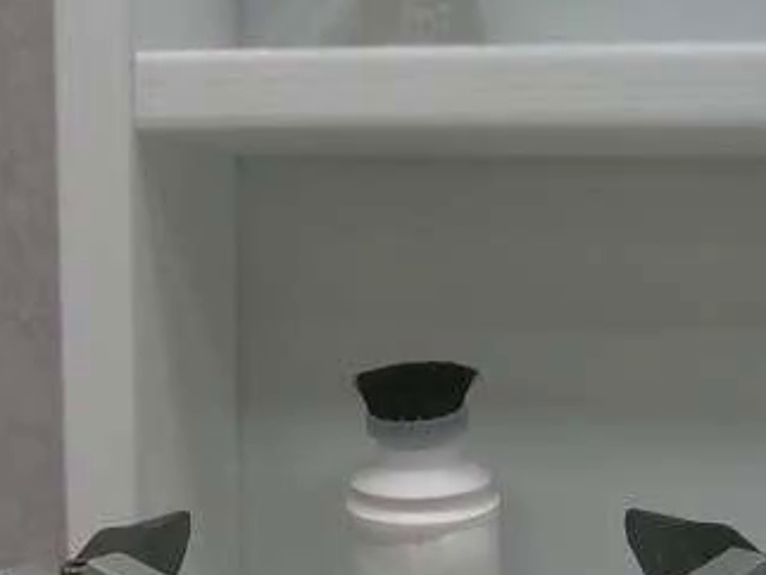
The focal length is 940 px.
* **the black cap physical width:** 15 millimeters
* **the black cap actual length:** 27 millimeters
* **the black cap camera depth:** 232 millimeters
